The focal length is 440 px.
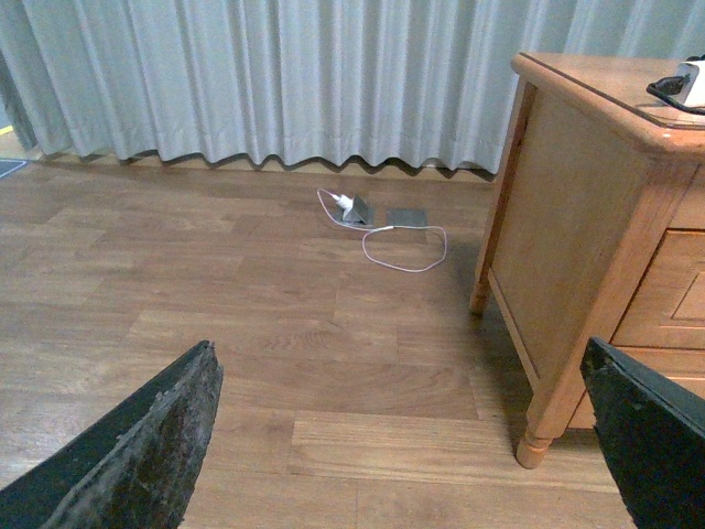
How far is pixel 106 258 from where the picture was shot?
112.2 centimetres

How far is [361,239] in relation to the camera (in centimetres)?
126.0

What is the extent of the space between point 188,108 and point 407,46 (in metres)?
0.787

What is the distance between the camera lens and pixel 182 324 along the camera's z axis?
930mm

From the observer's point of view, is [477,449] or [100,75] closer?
[477,449]

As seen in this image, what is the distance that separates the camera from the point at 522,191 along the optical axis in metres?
0.718

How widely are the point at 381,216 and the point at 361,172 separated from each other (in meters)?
0.377

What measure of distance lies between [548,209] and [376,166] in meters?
1.173

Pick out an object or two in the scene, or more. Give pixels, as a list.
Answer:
- charger (692, 79)

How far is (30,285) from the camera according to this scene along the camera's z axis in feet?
3.347

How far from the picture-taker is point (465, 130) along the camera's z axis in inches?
62.94

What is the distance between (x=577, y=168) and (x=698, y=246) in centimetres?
15.2

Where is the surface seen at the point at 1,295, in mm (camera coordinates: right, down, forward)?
(-796, 57, 987)

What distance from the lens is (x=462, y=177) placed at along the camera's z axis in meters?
1.691

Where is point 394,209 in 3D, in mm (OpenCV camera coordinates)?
(137, -198, 1430)

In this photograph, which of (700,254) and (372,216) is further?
(372,216)

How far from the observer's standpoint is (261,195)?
1485mm

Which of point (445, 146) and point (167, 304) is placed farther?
point (445, 146)
